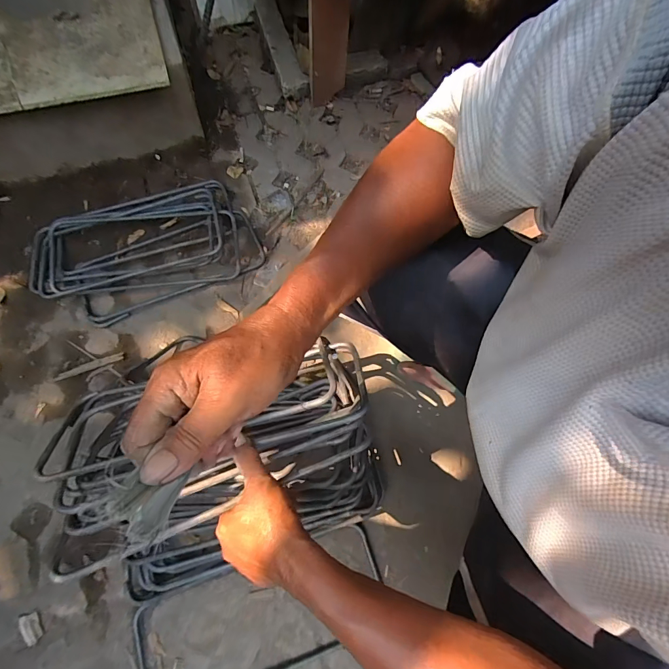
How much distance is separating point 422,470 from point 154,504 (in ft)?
1.69

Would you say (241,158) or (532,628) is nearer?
(532,628)

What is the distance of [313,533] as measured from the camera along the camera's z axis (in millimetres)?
545

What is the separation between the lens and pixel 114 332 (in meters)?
0.67

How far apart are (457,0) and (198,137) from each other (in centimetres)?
65.4

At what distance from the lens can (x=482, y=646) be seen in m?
0.27

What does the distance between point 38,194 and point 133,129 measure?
23.1cm

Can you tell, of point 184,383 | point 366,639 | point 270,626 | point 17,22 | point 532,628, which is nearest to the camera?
point 184,383

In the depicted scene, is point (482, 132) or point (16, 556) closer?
point (482, 132)

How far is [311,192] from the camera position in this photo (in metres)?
0.81

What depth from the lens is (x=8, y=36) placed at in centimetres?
63.3

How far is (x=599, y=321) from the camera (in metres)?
0.21

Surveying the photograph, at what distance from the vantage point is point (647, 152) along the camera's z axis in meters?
0.17

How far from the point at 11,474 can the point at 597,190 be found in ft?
2.69

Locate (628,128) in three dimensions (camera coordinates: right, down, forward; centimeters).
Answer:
(13.8, -9.7, 17.5)

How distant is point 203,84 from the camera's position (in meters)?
0.85

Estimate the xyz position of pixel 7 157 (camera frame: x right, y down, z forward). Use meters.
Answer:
(-0.591, -0.320, 0.676)

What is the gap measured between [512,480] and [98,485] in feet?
1.42

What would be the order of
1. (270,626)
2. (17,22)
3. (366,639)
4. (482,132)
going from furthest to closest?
(17,22)
(270,626)
(366,639)
(482,132)

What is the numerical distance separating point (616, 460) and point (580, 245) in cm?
13.0

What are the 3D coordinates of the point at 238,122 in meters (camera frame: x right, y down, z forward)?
(-0.219, -0.484, 0.853)

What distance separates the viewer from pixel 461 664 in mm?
257
